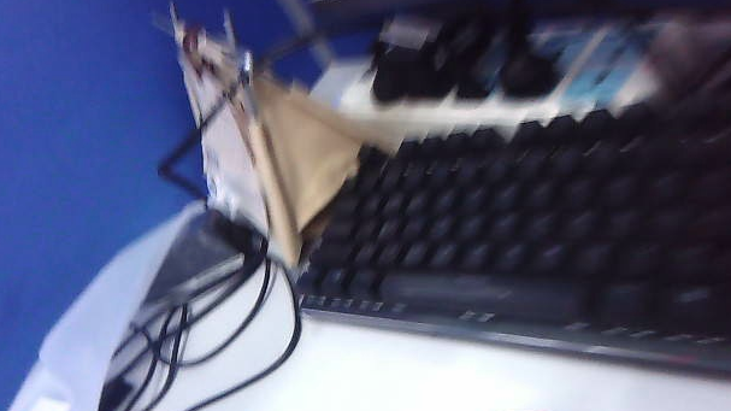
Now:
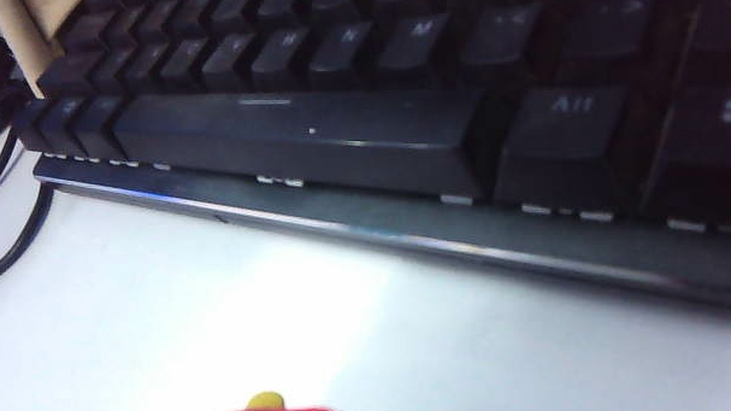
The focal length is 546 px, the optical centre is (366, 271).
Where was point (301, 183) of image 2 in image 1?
[492, 316]
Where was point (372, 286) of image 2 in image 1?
[530, 369]
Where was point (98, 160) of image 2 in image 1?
[352, 300]
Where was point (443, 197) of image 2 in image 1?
[571, 323]
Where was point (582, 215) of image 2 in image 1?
[638, 331]
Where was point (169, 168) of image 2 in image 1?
[405, 306]
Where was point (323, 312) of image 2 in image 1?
[503, 383]
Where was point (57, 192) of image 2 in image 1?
[306, 321]
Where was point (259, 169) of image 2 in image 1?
[468, 310]
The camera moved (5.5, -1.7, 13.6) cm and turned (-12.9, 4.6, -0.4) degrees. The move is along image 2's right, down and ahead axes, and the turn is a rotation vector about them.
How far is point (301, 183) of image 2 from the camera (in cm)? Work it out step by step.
Same point in image 1: (492, 316)
Lens distortion: small
Corrected for the turn = (492, 316) rotated by (12.9, -4.6, 0.4) degrees = (447, 193)
Shift in x = 447 - 301 = 146 px
Pixels from centre = 447 - 366 = 81 px
Depth = (focal length × move right - pixels from centre × move ahead) / shift = (546 × 5.5 - 81 × 13.6) / 146 = (3003 - 1101.6) / 146 = 1901.4 / 146 = 13.0 cm
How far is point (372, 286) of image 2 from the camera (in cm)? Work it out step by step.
Same point in image 1: (530, 369)
Lens distortion: small
Corrected for the turn = (530, 369) rotated by (12.9, -4.6, 0.4) degrees = (481, 245)
Shift in x = 481 - 372 = 109 px
Pixels from centre = 481 - 366 = 115 px
Depth = (focal length × move right - pixels from centre × move ahead) / shift = (546 × 5.5 - 115 × 13.6) / 109 = (3003 - 1564) / 109 = 1439 / 109 = 13.2 cm
